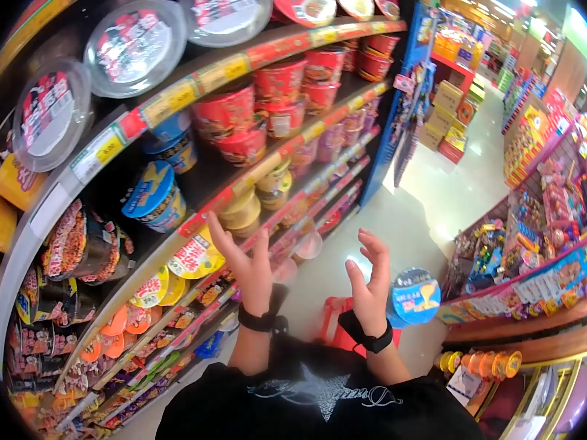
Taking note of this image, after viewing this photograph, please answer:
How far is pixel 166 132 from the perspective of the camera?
0.406 metres

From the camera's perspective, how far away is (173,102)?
25.0 centimetres

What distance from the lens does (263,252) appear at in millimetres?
294

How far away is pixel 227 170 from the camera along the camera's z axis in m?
0.628

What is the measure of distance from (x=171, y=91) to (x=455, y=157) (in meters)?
2.503

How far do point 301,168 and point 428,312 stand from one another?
1.976ft

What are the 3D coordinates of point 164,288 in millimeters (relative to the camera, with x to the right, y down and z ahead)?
(-299, 158, 440)

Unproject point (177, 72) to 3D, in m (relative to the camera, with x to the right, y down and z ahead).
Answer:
(-0.165, -0.205, 0.233)

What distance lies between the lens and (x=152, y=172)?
387 millimetres

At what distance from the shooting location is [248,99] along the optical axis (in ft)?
1.182

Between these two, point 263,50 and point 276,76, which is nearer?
point 263,50

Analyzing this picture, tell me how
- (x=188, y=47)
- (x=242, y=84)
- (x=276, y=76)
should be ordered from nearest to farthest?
(x=188, y=47) → (x=242, y=84) → (x=276, y=76)

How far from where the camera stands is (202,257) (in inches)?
18.99

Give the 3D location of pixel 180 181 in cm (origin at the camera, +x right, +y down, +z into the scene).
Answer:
(-28.6, -9.5, 51.3)

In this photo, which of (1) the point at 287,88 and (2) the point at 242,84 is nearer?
(2) the point at 242,84

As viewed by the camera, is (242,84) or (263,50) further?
(242,84)

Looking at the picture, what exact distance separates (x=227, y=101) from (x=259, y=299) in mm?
307

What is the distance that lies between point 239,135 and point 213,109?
0.284 ft

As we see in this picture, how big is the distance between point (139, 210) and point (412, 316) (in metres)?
0.607

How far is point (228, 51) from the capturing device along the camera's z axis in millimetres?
259

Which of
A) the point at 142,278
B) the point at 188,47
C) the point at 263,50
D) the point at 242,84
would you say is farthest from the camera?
the point at 142,278

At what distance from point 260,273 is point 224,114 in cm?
27.2

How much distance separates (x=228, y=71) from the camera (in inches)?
10.96
